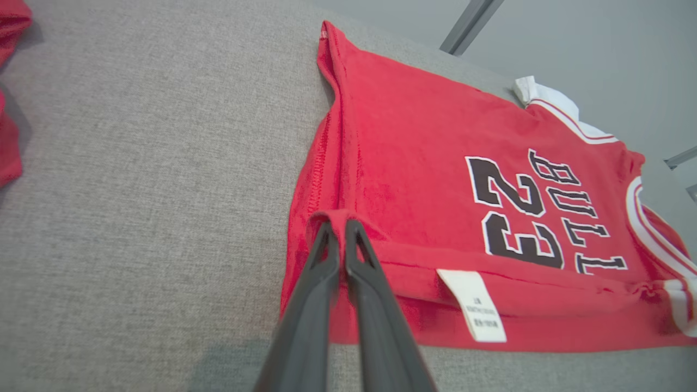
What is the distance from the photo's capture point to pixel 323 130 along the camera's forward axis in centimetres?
18.3

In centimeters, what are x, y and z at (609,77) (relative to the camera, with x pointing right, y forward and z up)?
(68.0, 66.5, 34.7)

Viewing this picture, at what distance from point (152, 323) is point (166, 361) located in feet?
0.06

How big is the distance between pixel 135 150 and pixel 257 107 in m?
0.08

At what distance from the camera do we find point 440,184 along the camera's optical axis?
0.20 metres

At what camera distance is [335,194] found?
16.4 centimetres

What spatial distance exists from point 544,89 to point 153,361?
44.5cm

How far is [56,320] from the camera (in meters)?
0.10

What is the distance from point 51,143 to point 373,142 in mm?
187

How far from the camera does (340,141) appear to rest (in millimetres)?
180

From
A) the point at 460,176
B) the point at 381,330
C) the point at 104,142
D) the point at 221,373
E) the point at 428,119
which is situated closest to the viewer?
the point at 381,330

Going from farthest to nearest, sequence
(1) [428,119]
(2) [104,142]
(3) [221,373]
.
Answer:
(1) [428,119] → (2) [104,142] → (3) [221,373]

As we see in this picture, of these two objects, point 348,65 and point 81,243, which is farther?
point 348,65

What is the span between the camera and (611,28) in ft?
1.83

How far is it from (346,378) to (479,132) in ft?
0.75

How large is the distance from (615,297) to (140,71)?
13.88 inches

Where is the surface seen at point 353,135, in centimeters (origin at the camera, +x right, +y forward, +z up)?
(0.3, 18.0, 4.9)

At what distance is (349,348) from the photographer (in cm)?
13.8

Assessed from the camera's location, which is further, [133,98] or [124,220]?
[133,98]

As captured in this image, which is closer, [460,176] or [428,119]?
[460,176]

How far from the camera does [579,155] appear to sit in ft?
0.95

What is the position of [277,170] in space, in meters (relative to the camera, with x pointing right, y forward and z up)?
(-0.044, 0.166, 0.024)

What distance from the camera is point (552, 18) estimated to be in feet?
1.82
